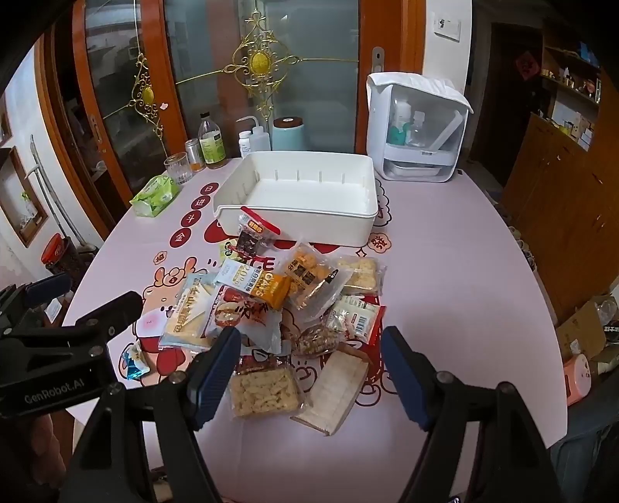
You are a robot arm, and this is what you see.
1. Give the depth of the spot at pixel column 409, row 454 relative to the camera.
Around 213 mm.
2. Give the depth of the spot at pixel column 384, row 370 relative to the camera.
Around 294 mm.
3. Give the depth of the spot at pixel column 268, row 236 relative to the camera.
Around 398 mm.
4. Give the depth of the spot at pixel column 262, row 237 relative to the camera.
Around 399 mm.
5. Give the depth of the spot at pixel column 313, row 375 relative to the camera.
Around 295 mm.
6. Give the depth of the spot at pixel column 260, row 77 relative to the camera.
Around 532 mm.
